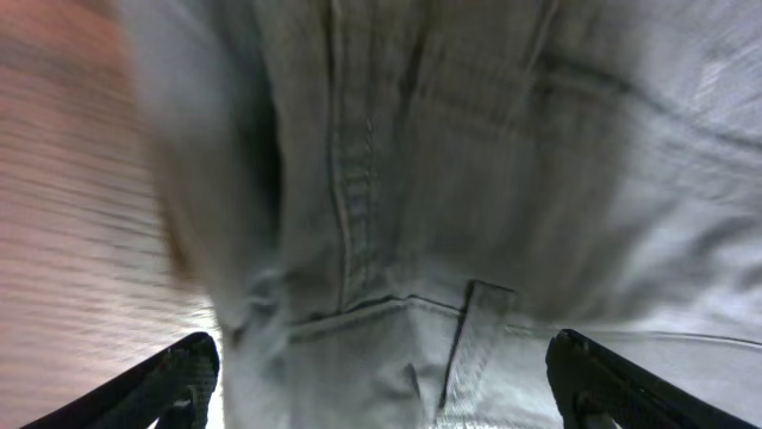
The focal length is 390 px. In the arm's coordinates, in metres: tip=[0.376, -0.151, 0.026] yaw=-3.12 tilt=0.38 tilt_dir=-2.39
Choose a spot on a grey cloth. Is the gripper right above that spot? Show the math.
Grey cloth: at (426, 153)
Spot straight below the gripper: (352, 298)
Gap right in the picture ≈ 0.024 m
Gap up in the picture ≈ 0.047 m
Picture right, in the arm's axes = (cos(yaw), sin(yaw)) = (cos(-3.12), sin(-3.12)) = (-1.000, -0.022)
Picture up, in the arm's axes = (-sin(yaw), cos(yaw)) = (0.022, -1.000)
Move = gap right × picture right + gap up × picture up = 0.024 × (-1.000, -0.022) + 0.047 × (0.022, -1.000) = (-0.023, -0.048) m
New position = tip + move = (0.376, -0.151) + (-0.023, -0.048) = (0.353, -0.199) m
Distance to move = √((-0.023)² + (-0.048)²) = 0.053 m
Lined up (within 0.02 m)? 0.053 ≥ 0.02, so no
